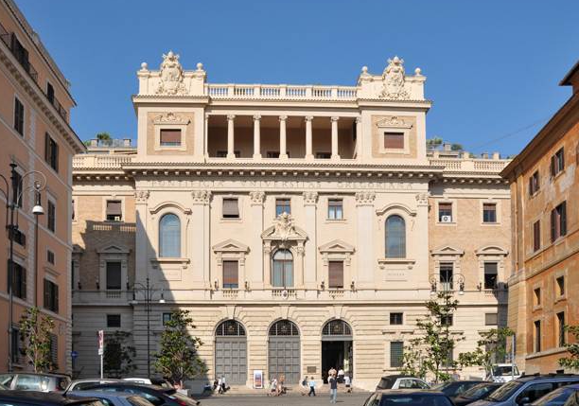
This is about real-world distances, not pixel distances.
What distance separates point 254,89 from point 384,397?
1772 inches

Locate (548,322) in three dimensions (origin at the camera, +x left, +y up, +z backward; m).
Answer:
(-12.85, -5.92, -39.84)

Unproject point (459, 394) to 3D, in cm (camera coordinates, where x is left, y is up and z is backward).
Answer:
(-541, -609, -2551)

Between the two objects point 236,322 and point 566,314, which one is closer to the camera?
point 566,314

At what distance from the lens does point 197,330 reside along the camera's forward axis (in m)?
54.7

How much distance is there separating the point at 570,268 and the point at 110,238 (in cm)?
3320

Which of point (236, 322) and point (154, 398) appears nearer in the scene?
point (154, 398)

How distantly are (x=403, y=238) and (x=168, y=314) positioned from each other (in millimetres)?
17384

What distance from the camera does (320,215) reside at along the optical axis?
57147mm

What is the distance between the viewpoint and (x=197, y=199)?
186 ft

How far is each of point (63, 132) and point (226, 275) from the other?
17597mm

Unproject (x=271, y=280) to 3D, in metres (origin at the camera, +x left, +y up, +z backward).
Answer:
(1.23, -5.46, -56.32)

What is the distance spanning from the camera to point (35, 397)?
10578mm

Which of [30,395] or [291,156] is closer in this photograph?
[30,395]

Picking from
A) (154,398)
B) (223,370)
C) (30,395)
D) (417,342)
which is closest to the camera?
(30,395)

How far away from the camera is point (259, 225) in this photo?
56.6 metres

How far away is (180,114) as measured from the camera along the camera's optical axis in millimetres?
57407

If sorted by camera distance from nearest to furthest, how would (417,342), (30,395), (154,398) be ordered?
(30,395) < (154,398) < (417,342)

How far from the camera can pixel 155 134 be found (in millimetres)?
57097

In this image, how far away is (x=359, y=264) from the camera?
56.4 meters

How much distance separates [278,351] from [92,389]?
38.6 m

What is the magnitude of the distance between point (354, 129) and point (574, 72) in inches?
902

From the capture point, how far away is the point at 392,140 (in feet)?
191
